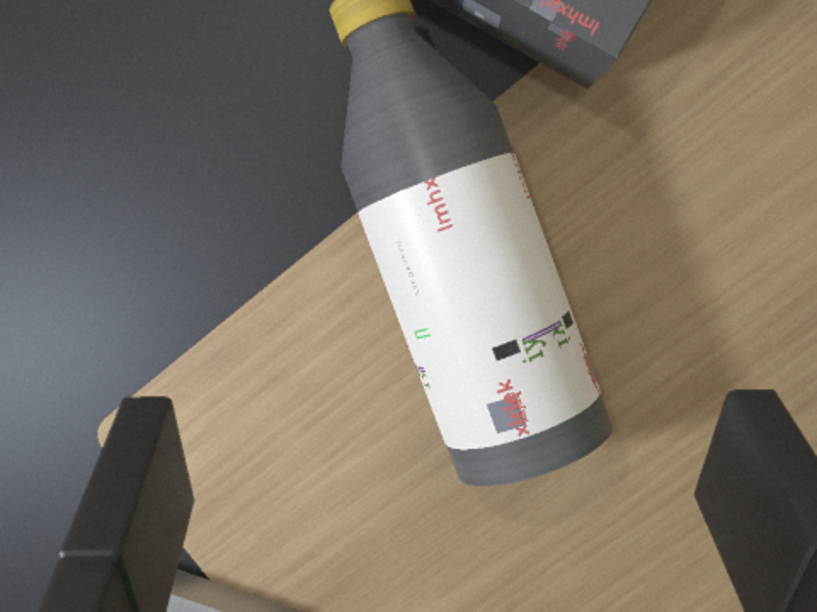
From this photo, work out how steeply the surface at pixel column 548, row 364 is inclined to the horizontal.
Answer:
29 deg
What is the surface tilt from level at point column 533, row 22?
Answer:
90 deg
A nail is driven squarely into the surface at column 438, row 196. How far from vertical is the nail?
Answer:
1 deg
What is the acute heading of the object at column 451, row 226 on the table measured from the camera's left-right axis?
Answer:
69 deg
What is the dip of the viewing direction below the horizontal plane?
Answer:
84 deg
